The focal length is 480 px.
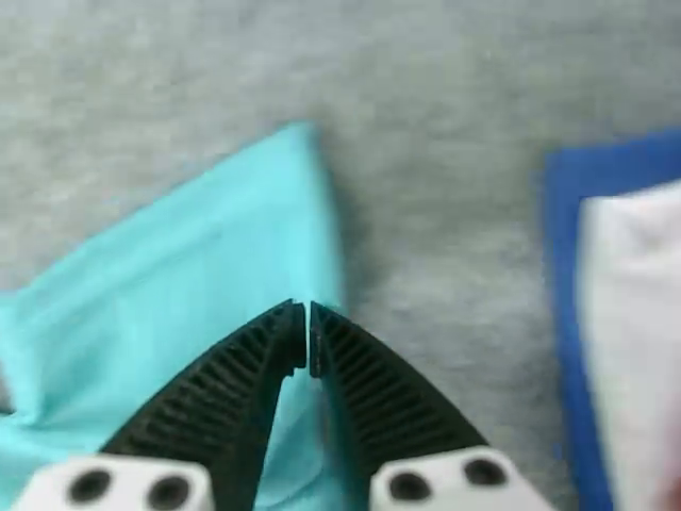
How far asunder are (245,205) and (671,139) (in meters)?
0.103

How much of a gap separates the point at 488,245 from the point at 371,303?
0.122 feet

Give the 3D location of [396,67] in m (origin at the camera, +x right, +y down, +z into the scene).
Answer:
(0.015, -0.045, 0.119)

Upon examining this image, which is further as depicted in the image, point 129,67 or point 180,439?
point 129,67

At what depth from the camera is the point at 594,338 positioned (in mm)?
121

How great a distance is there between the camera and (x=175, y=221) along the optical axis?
13.2 cm

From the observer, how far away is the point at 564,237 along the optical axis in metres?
0.122

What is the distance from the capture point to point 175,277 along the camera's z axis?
13.5 centimetres

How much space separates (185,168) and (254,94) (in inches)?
1.10

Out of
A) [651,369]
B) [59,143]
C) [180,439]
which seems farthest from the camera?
[59,143]

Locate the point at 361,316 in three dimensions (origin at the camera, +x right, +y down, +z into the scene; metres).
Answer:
(0.008, 0.020, 0.144)

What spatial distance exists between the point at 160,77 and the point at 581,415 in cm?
14.9

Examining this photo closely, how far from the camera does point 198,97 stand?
125 millimetres

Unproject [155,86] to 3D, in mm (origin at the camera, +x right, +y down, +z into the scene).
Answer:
(-46, -42, 125)

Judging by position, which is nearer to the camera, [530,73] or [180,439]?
[180,439]

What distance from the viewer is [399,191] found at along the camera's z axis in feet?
0.425

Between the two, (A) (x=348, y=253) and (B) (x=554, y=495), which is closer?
(A) (x=348, y=253)

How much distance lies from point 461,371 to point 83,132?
0.128 m

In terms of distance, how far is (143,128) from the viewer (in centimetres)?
12.9

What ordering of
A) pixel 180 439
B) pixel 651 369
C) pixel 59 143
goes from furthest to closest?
pixel 59 143, pixel 651 369, pixel 180 439

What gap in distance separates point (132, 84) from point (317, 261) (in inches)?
2.60

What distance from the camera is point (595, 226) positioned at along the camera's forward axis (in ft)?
0.377

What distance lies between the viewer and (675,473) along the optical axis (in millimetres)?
115
